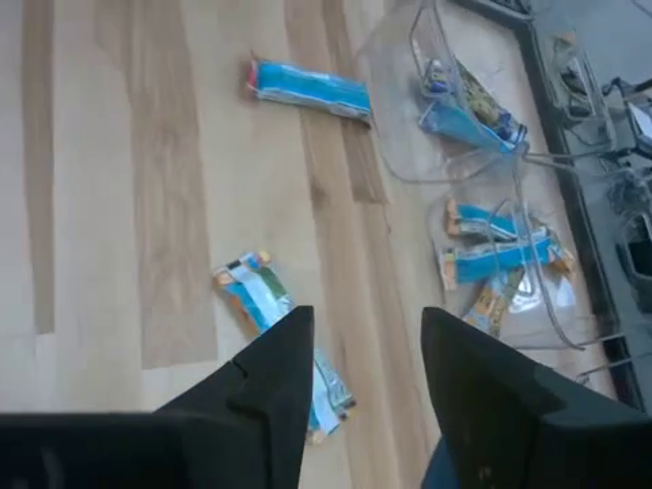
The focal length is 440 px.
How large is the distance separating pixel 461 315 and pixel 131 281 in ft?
0.947

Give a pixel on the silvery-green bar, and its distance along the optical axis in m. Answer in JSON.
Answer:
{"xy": [262, 291], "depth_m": 0.295}

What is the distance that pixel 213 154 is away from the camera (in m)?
0.321

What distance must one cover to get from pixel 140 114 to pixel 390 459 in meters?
0.306

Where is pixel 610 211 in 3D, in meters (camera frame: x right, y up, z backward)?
(0.367, 0.043, -0.562)

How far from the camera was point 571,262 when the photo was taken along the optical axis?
51.8 cm

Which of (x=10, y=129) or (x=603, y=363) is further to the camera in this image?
(x=603, y=363)

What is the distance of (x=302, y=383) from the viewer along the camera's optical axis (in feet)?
0.277

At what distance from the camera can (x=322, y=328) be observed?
12.99 inches

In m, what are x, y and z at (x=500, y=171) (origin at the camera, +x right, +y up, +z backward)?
(0.206, 0.086, -0.520)

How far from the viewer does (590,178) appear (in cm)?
59.7

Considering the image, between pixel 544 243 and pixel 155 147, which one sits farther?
pixel 544 243

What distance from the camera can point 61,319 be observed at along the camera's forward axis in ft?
0.789

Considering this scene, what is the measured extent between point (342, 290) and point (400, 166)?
14.8cm

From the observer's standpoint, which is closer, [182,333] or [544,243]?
[182,333]

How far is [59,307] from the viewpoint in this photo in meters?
0.242

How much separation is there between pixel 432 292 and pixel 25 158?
0.325 metres

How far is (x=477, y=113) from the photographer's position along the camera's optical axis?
19.14 inches
